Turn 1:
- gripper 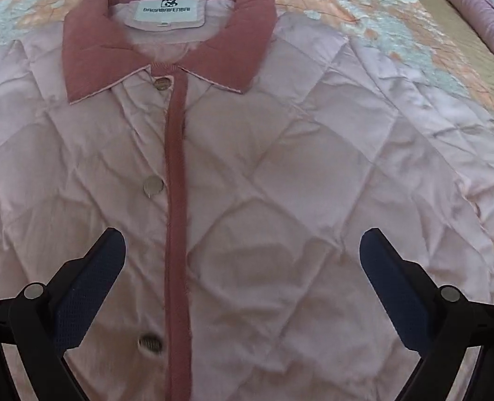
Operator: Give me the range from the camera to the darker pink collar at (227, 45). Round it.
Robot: 9 inches
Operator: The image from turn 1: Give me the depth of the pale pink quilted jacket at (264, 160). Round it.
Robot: 8 inches
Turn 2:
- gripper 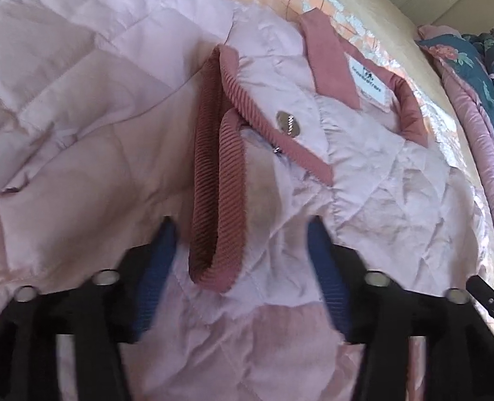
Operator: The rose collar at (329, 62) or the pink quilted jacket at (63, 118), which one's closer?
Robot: The pink quilted jacket
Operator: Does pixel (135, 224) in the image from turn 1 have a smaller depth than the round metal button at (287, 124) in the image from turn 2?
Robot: No
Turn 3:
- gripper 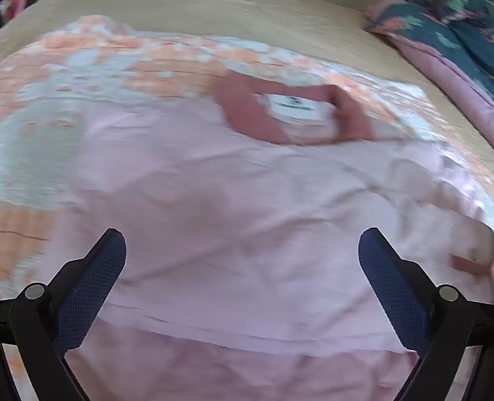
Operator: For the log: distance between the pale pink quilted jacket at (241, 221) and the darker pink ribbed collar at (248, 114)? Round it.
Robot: 7 inches
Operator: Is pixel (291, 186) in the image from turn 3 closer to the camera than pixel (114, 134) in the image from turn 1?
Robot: No
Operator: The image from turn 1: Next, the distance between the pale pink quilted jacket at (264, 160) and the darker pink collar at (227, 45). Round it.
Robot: 5 inches
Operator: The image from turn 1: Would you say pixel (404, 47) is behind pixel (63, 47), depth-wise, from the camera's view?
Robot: Yes
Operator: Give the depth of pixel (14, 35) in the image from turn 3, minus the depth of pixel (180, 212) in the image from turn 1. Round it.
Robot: 10 inches
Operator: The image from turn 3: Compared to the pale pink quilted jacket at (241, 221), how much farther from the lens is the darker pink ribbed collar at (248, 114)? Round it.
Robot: 5 inches
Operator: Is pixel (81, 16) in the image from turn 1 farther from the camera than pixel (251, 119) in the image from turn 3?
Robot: No
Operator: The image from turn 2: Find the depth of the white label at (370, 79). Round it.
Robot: 13 inches
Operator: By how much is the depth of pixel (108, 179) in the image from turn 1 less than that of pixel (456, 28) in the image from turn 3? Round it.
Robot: 26 inches
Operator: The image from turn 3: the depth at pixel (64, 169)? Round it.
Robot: 11 inches
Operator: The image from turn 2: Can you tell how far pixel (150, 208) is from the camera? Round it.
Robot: 5 inches
